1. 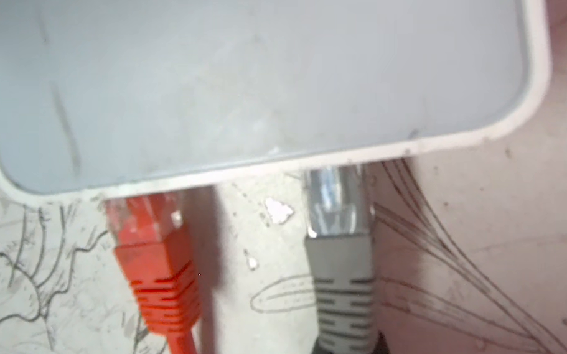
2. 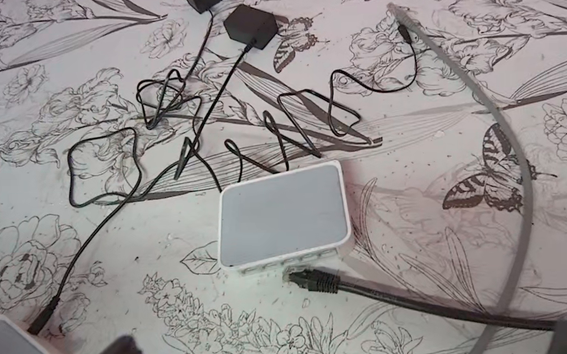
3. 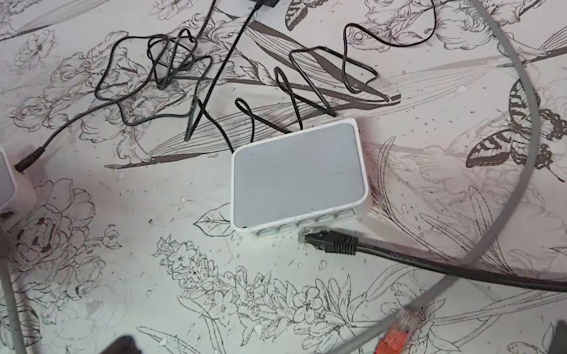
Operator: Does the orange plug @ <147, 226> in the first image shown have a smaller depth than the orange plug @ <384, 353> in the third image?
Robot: yes
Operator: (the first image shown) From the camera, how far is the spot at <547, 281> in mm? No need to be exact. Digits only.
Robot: 83
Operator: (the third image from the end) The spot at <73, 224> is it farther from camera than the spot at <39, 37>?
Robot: yes
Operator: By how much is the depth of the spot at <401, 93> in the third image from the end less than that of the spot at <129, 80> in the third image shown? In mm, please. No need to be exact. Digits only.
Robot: 399
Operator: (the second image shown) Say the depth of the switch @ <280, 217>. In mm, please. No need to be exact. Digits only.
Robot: 340
